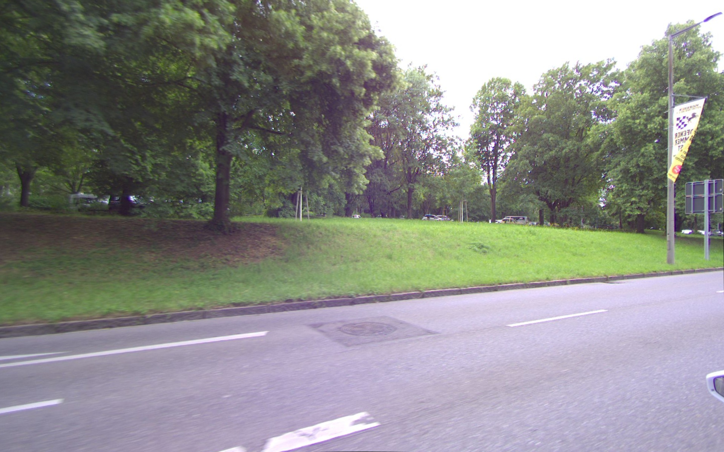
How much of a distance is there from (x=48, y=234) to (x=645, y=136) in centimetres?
3743

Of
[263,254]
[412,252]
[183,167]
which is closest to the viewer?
[183,167]

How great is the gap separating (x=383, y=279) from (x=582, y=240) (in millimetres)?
16419

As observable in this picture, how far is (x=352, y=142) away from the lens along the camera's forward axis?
11.0 meters

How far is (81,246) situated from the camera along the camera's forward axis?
10.2 m

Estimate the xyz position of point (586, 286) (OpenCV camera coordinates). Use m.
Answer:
(6.44, 1.62, 10.75)

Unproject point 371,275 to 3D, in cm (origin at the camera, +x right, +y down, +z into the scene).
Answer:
(19, 119, 987)

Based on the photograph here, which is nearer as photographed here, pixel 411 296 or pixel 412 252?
pixel 411 296

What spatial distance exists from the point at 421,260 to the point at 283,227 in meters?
5.34

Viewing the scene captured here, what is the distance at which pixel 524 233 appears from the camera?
1990 centimetres

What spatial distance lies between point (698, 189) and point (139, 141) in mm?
28421

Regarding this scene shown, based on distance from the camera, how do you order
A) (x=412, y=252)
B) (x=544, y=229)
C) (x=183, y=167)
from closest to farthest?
(x=183, y=167) → (x=412, y=252) → (x=544, y=229)

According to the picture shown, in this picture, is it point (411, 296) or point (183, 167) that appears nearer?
point (411, 296)

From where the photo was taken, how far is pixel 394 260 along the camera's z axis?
12.6m

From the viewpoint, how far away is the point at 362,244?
14.0 m

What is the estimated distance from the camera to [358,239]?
14.4 metres

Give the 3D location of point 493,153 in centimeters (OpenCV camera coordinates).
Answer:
(1819, -1016, 5247)

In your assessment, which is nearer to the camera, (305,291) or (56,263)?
(305,291)

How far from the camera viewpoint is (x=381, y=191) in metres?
41.9

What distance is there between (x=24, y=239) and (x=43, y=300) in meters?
4.68

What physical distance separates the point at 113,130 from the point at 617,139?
3534cm

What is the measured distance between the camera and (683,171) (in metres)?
27.4

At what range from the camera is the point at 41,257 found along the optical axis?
9.31 metres
